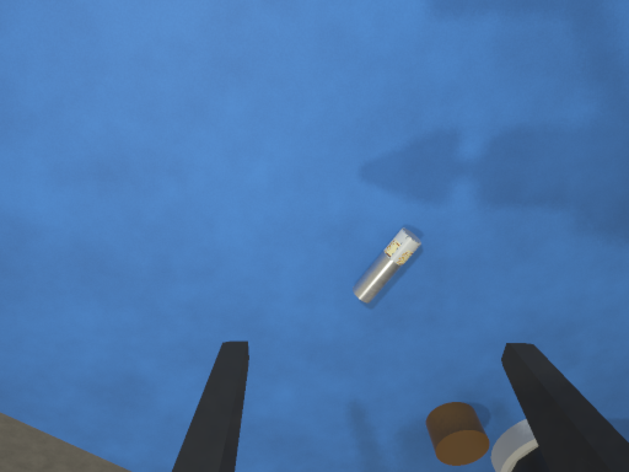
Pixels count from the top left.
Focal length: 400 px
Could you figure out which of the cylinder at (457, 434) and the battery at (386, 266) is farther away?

cylinder

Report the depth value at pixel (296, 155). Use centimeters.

22.0

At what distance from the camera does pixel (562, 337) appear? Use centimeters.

28.9

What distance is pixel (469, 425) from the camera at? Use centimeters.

29.5

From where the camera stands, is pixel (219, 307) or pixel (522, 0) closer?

pixel (522, 0)

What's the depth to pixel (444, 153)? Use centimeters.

22.3

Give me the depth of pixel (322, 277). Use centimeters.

25.6

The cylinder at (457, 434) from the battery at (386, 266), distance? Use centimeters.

15.0

